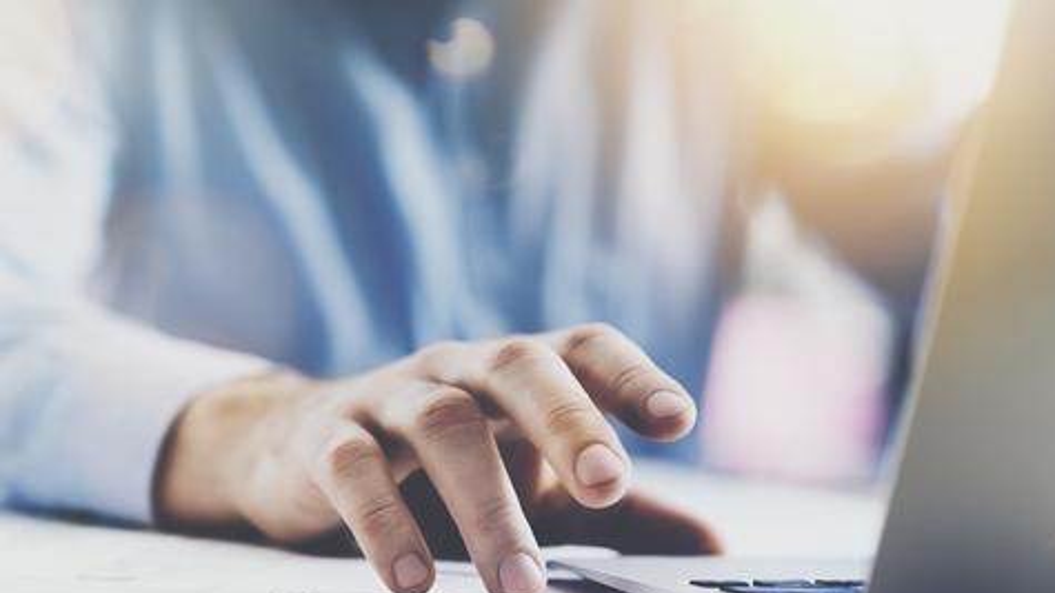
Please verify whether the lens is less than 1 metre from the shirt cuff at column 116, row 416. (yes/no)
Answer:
yes
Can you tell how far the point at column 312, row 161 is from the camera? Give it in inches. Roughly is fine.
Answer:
35 inches
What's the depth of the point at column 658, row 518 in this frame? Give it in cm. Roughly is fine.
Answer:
60 centimetres
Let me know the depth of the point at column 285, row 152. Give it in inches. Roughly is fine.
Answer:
35 inches
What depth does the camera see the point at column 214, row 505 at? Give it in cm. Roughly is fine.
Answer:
60 centimetres
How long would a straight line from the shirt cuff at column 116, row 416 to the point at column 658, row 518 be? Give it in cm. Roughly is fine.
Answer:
20 centimetres
